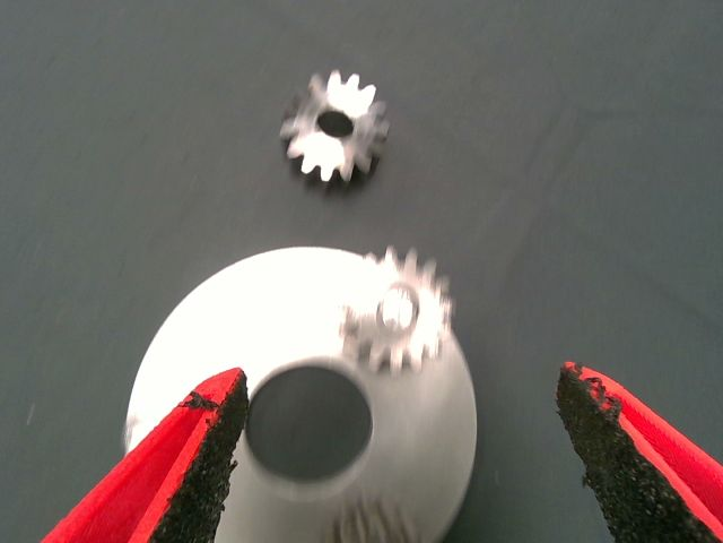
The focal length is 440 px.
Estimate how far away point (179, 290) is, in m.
0.175
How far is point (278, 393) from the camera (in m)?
0.174
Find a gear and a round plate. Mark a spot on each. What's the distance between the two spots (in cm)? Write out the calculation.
Gear: pixel (337, 129), depth ≈ 18.2 cm
Round plate: pixel (267, 316), depth ≈ 17.1 cm
Gap in the image plane ≈ 8.1 cm
Depth gap = 18.2 - 17.1 = 1.1 cm
Total distance = sqrt(gap in the image plane^2 + depth gap^2) = sqrt(8.1^2 + 1.1^2) = 8.2 cm
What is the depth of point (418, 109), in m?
0.202
